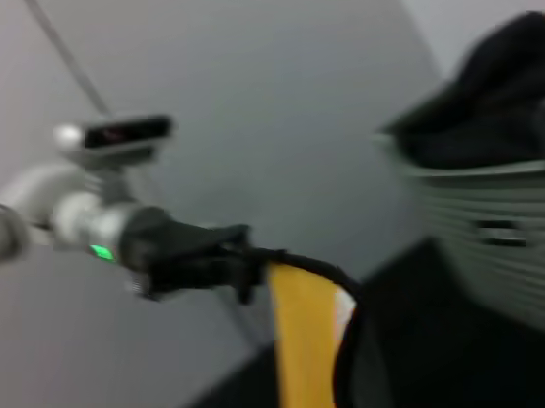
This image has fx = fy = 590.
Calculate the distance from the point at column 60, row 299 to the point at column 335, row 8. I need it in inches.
19.2 inches
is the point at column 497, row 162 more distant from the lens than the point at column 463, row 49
no
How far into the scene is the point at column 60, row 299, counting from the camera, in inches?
28.3 inches
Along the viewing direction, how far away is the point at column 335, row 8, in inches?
29.5 inches
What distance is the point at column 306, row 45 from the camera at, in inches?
29.2 inches
